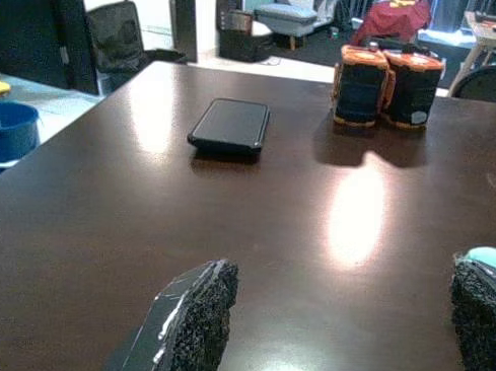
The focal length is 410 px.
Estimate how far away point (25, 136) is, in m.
1.421
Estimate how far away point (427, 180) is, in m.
0.421
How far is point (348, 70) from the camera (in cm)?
50.2
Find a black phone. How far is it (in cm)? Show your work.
Position in the image: (230, 124)
Edge pixels: (197, 123), (265, 132)
Size in the image = sqrt((265 - 197)^2 + (132 - 123)^2) = 69 px
Physical size ≈ 7.3 cm
Depth = focal length * physical size / size in the image = 410 * 7.3 / 69 = 43.4 cm
